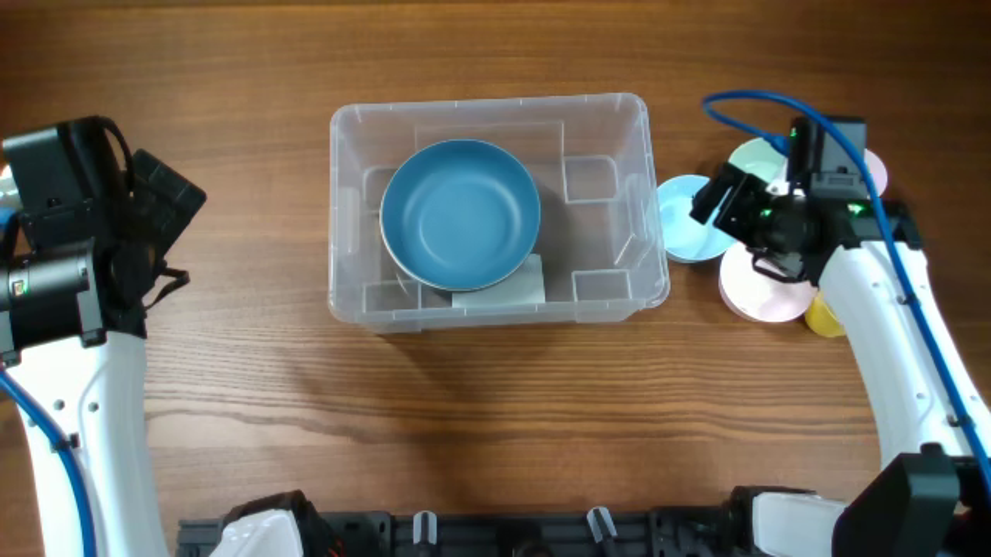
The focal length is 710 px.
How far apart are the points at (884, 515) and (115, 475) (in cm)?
45.1
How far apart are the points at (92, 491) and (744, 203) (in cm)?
61.7
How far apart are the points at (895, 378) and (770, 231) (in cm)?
24.1
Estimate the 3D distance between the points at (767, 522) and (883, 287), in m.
0.267
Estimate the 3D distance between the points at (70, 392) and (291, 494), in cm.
34.9
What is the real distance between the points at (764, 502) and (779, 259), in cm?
24.6
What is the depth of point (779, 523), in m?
0.634
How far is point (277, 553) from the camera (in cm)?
63.4
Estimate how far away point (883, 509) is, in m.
0.429
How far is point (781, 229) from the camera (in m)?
0.656
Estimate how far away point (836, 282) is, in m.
0.541
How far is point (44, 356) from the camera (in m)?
0.402
